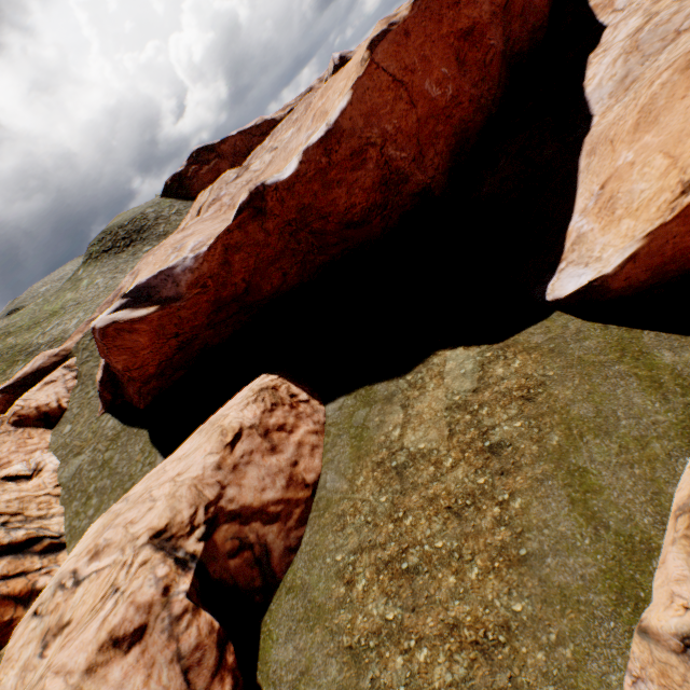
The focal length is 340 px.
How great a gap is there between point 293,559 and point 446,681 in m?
5.23

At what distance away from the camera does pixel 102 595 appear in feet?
31.5

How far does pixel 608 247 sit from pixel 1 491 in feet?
97.0

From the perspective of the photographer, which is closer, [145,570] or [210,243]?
[145,570]

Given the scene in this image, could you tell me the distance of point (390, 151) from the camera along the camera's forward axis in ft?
57.5

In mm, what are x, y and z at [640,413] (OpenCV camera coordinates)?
(8122, 1879, 9469)

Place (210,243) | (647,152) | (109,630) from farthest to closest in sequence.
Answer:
(210,243)
(647,152)
(109,630)

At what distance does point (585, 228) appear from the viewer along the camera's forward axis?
1265 cm

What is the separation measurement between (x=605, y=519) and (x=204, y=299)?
18469 mm

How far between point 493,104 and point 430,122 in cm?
722

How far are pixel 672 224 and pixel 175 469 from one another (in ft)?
58.7

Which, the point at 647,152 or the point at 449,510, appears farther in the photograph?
the point at 647,152

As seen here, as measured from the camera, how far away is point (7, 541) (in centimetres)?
1520

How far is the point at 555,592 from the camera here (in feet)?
25.7

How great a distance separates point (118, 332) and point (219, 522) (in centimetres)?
1210

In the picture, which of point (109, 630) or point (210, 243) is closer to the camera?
point (109, 630)

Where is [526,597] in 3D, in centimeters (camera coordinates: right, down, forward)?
(421, 585, 799)

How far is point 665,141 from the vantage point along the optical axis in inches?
420

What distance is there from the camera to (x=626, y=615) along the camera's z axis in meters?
7.15

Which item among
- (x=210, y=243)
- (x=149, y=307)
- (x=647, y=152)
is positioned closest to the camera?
(x=647, y=152)

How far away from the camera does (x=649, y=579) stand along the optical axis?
7.35 m

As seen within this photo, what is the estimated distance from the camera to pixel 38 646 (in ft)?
31.3

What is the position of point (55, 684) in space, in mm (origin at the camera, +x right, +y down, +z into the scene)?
(-6693, 7839, 7977)
